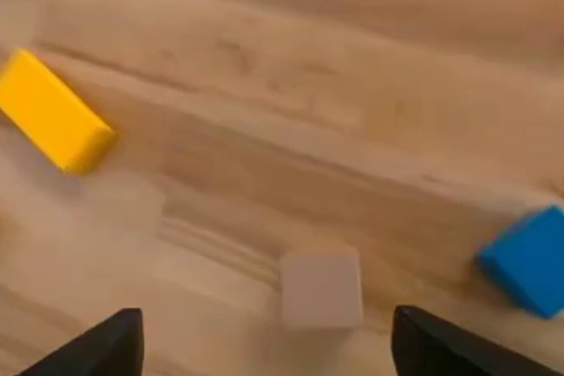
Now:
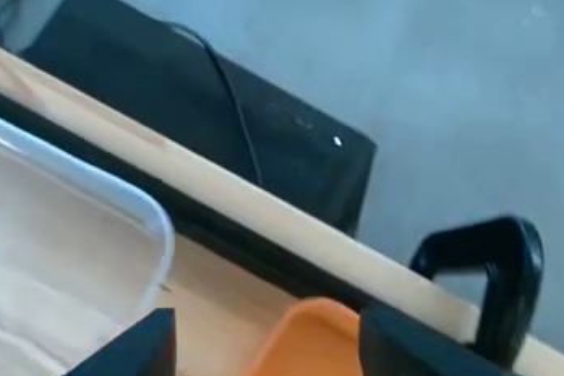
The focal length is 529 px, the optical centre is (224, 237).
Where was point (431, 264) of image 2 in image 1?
out of view
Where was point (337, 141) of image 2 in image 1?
out of view
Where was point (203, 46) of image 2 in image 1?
out of view
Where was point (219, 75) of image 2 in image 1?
out of view
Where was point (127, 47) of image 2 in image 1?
out of view
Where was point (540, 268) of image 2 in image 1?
out of view
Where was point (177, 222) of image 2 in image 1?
out of view
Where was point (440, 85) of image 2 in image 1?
out of view
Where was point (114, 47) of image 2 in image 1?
out of view
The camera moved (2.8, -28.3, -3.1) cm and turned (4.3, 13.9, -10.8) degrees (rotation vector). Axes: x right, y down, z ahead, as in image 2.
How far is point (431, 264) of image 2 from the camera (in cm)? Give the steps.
Same point in image 1: out of view, so can't triangulate
Depth by eye ~ 36.3 cm
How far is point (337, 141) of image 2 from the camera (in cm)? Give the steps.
Same point in image 1: out of view, so can't triangulate
Depth by eye ~ 66.9 cm
